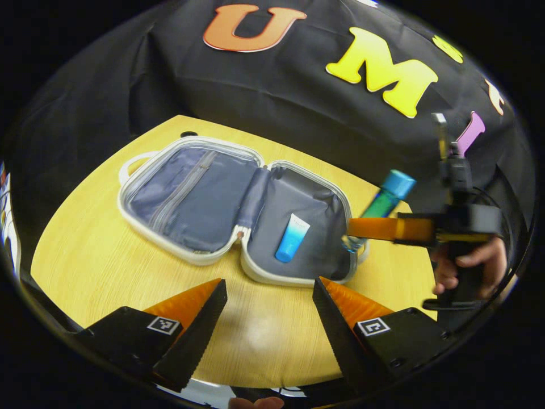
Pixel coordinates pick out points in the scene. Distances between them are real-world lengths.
<question>Let me check the distance from the spot at pixel (285, 77) to the spot at pixel (204, 204). Reply in plain English.</question>
<answer>I get 47.6 cm.</answer>
<question>Let me check the distance from the spot at pixel (130, 146) to the spot at pixel (343, 224). Reply in plain English.</question>
<answer>I get 59.2 cm.</answer>
<question>Let me check the distance from the spot at pixel (268, 92) to the spot at pixel (272, 224). Reply in plain English.</question>
<answer>I get 45.1 cm.</answer>
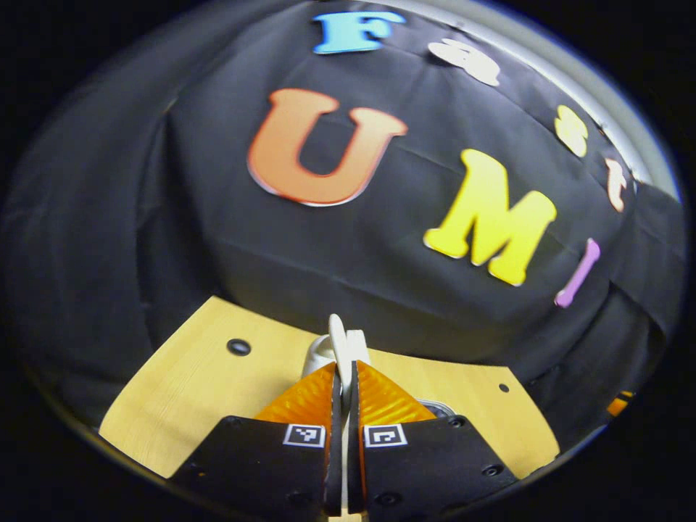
<question>Let me check the distance from the spot at pixel (330, 141) to the spot at pixel (284, 185). Reply in plain English.</question>
<answer>I get 13.8 cm.</answer>
<question>Let me check the distance from the spot at pixel (370, 165) to the spot at pixel (221, 267). Reply in plain English.</question>
<answer>I get 41.3 cm.</answer>
<question>Let me check the distance from the spot at pixel (454, 259) to the spot at pixel (293, 373). Reply in plain English.</question>
<answer>I get 44.6 cm.</answer>
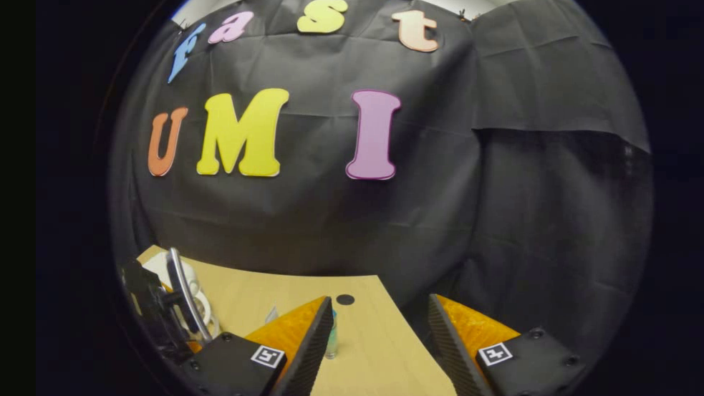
<question>Let me check the distance from the spot at pixel (358, 257) to the spot at pixel (470, 271). Reply in plain English.</question>
<answer>I get 47.1 cm.</answer>
<question>Let me check the distance from the spot at pixel (214, 107) to the spot at pixel (308, 244). Reply in plain English.</question>
<answer>I get 65.3 cm.</answer>
<question>Let me check the distance from the spot at pixel (415, 146) to the spot at pixel (268, 121). Reply in plain English.</question>
<answer>I get 50.8 cm.</answer>
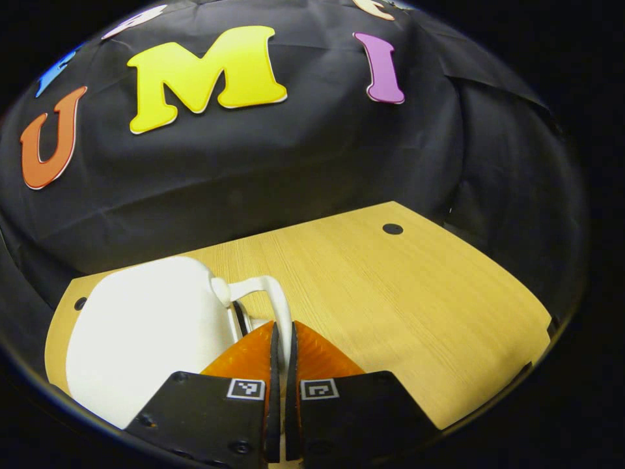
<question>Let me check the distance from the spot at pixel (273, 147) to the spot at pixel (346, 372). Reply in plain English.</question>
<answer>I get 44.9 cm.</answer>
<question>Let me check the distance from the spot at pixel (430, 127) to the spot at pixel (265, 376). Reply in plain English.</question>
<answer>I get 79.8 cm.</answer>
<question>Let me check the distance from the spot at pixel (316, 317) to the spot at pixel (403, 270). Reply in plain English.</question>
<answer>I get 20.8 cm.</answer>
